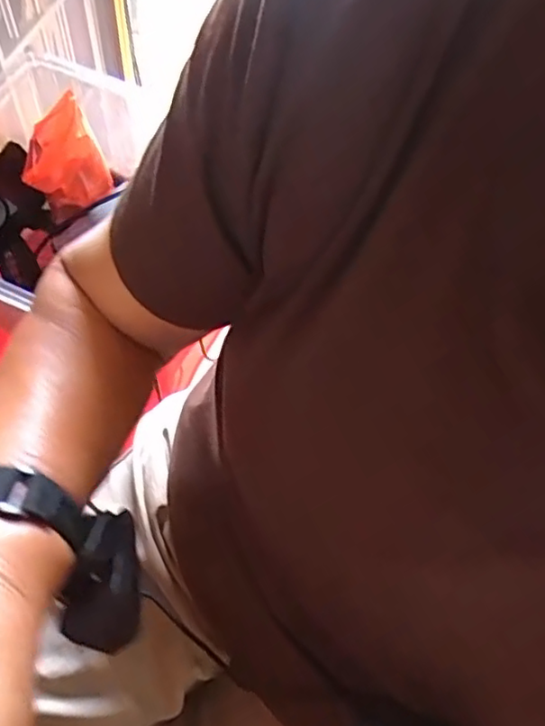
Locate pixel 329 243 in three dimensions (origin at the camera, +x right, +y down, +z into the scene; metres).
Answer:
(0.020, -0.043, 0.223)

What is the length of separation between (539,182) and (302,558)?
7.86 inches

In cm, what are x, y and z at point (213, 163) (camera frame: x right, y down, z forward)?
(-2.3, -7.8, 24.1)

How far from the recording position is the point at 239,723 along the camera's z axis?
491mm

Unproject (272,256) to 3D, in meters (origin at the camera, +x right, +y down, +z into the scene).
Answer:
(0.000, -0.042, 0.242)

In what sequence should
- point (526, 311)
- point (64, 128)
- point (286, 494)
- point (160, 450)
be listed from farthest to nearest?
point (64, 128)
point (160, 450)
point (286, 494)
point (526, 311)

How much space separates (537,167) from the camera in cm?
17.9

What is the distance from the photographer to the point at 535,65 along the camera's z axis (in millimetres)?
171

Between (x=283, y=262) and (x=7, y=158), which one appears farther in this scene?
(x=7, y=158)

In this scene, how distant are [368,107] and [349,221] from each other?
0.121ft

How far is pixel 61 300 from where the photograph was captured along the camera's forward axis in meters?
0.339

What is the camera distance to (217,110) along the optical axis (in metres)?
0.233

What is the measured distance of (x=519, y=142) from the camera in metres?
0.178

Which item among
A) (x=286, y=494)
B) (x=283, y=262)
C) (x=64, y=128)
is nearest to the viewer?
(x=283, y=262)

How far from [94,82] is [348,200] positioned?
71.5 centimetres

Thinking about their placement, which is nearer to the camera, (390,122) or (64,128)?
(390,122)

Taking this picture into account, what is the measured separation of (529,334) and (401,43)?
98 millimetres

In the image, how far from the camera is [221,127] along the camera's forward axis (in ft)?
0.765

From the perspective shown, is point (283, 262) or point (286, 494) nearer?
point (283, 262)

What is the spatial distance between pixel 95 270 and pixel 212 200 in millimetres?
108

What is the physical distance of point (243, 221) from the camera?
0.244 metres

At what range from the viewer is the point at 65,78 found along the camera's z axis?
2.535 ft

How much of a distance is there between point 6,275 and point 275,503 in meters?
0.577
